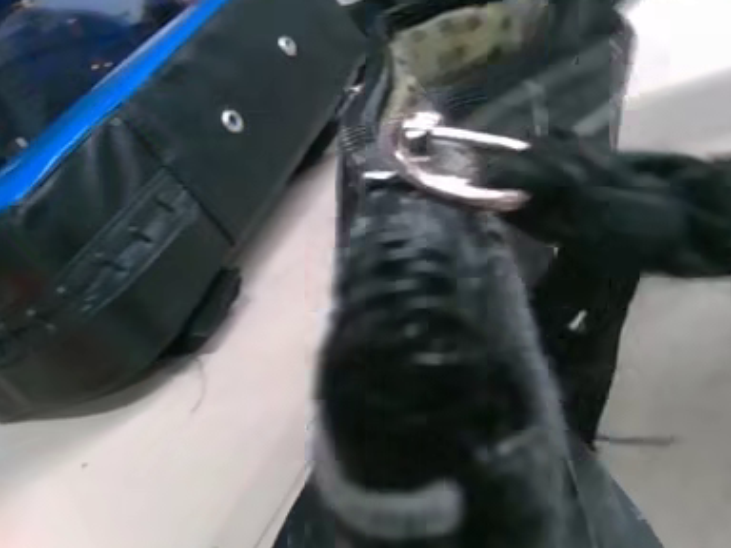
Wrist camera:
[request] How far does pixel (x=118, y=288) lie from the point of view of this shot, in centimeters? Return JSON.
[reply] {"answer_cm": 38.1}
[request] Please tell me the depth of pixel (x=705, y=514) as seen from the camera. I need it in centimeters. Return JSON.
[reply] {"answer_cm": 18.1}
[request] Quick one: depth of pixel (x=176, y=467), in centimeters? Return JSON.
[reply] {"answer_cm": 33.4}
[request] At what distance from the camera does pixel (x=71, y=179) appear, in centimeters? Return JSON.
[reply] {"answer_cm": 37.3}
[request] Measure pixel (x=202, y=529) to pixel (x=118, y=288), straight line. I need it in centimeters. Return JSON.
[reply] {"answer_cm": 14.7}
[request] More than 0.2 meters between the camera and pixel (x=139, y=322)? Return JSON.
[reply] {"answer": true}
